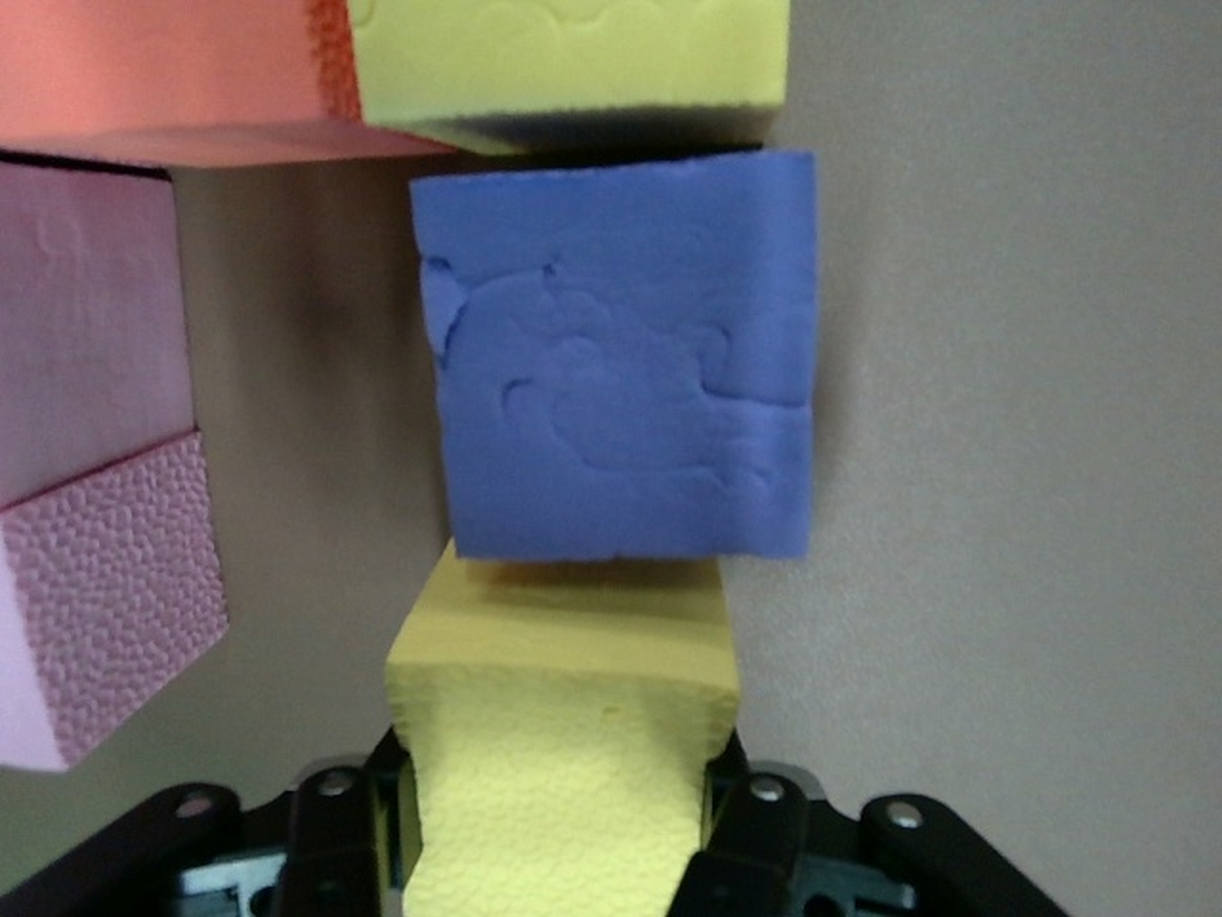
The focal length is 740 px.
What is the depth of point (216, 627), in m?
0.204
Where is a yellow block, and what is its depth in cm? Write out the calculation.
Location: (568, 736)
Edges: (396, 729), (732, 729)
Size in pixels = 732 - 396 = 336 px
Actual size ~ 5.5 cm
Distance from the camera = focal length * actual size / size in pixels = 740 * 5.5 / 336 = 12.1 cm
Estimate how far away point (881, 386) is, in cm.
16.4
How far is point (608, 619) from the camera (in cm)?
12.6
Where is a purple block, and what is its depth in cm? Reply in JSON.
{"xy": [621, 363], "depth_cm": 11.2}
